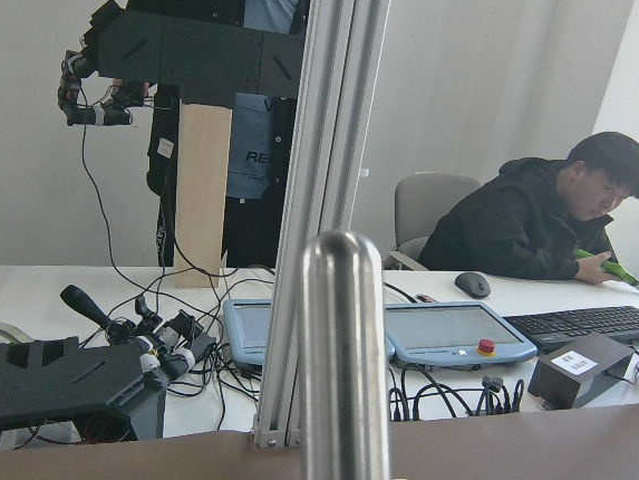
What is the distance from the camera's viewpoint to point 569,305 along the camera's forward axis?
134.0 cm

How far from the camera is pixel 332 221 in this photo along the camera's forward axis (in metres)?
0.50

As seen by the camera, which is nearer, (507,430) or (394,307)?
(507,430)

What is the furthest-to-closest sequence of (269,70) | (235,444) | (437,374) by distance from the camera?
1. (269,70)
2. (437,374)
3. (235,444)

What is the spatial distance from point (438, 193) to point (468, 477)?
155.5cm

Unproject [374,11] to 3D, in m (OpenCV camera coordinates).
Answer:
(0.045, -0.188, 0.433)

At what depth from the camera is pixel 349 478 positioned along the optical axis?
9.5cm

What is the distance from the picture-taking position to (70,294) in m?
0.86

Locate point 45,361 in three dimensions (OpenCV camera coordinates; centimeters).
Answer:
(-34.2, 15.1, 63.7)

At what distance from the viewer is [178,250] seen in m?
1.10

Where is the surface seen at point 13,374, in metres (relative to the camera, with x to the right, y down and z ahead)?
(-0.360, 0.158, 0.599)

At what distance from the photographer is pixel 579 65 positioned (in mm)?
2152

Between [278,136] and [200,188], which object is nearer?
[200,188]

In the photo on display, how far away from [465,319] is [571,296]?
456 millimetres

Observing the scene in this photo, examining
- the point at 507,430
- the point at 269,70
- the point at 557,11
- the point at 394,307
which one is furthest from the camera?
the point at 557,11

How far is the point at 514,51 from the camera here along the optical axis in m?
2.35

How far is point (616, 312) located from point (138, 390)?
1.18 metres

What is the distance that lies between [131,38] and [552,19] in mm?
1979

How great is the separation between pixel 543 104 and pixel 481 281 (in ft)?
4.34

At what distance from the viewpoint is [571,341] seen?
109.7cm

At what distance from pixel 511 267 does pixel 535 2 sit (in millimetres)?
1436

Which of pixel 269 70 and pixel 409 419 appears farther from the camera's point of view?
pixel 269 70

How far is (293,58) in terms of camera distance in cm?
103.8
